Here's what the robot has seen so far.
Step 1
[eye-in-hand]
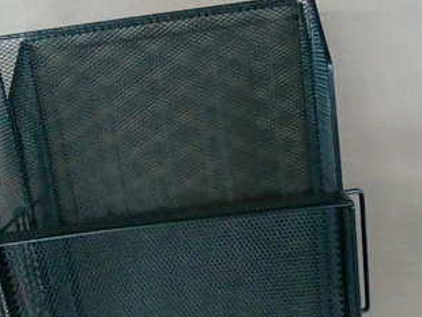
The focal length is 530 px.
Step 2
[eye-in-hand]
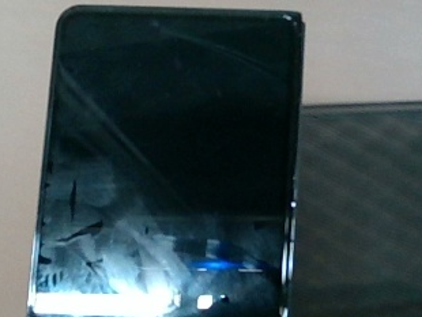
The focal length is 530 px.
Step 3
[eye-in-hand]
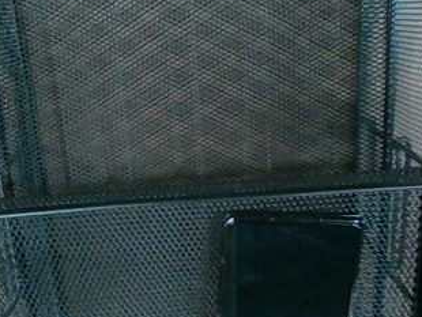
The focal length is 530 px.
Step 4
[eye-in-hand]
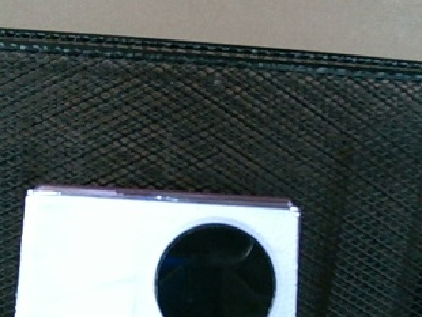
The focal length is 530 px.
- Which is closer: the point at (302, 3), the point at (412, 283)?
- Should be the point at (302, 3).
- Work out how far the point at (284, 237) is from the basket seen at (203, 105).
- My estimate is 3.8 in.
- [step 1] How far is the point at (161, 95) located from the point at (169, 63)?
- My estimate is 1.2 in.
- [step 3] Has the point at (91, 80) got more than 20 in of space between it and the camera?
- no
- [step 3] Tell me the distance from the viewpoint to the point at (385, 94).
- Around 12.9 in.
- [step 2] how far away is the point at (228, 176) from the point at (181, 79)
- It's about 1.2 in.
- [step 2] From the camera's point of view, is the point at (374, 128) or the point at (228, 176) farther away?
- The point at (374, 128) is the more distant one.
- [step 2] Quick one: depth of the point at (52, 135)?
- 5.7 in.
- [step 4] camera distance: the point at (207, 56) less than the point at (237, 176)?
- yes
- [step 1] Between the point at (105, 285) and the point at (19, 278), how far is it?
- The distance is about 4.9 in.
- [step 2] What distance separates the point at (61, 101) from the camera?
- Its depth is about 5.7 in.
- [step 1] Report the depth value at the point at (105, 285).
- Close to 19.6 in.
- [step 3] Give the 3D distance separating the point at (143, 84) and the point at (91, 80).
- Roughly 1.4 in.
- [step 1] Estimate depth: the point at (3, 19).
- I'd estimate 17.9 in.
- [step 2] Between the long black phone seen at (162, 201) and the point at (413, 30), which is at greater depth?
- My answer is the point at (413, 30).
